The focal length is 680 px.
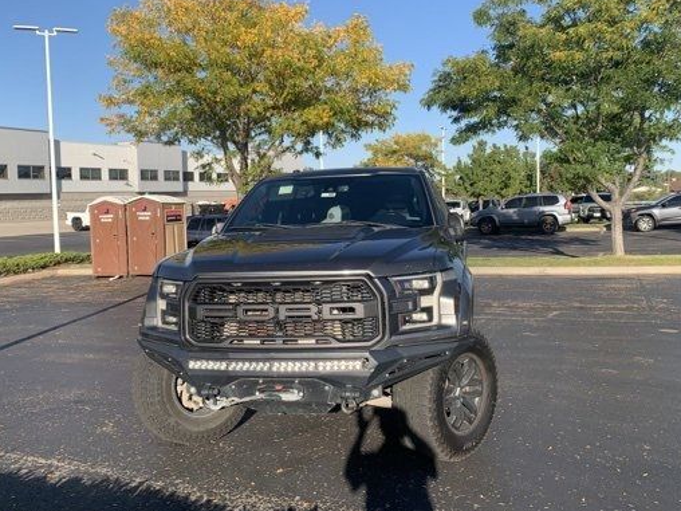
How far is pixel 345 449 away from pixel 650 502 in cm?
180

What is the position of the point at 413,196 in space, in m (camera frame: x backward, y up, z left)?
(-5.24, 0.46, -0.56)

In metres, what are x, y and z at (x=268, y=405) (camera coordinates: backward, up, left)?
(-3.84, -0.85, 0.41)

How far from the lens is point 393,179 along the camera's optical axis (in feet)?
17.8

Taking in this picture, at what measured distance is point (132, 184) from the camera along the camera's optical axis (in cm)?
6135

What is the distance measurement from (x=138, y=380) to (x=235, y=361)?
1.05 meters

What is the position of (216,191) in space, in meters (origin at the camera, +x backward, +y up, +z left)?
(-71.16, 6.82, 13.14)

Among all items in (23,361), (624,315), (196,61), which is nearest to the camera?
(23,361)

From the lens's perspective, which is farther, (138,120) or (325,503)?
(138,120)

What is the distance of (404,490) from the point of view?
3.88 metres

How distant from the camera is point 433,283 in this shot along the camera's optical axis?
153 inches

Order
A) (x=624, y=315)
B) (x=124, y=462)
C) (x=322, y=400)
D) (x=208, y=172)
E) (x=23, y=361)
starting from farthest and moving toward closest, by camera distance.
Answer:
(x=208, y=172) → (x=624, y=315) → (x=23, y=361) → (x=124, y=462) → (x=322, y=400)

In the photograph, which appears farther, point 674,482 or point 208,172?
point 208,172

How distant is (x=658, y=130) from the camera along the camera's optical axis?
14328mm

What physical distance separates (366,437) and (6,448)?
8.15 feet

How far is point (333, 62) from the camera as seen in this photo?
16.9 m

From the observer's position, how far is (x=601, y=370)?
636 centimetres

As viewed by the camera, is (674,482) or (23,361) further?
(23,361)

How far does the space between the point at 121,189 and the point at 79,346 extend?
55.5 m

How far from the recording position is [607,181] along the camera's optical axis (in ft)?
51.6

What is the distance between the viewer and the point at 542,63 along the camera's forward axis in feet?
47.4

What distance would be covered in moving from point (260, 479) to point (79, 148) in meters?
57.9

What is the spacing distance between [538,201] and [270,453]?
27941mm
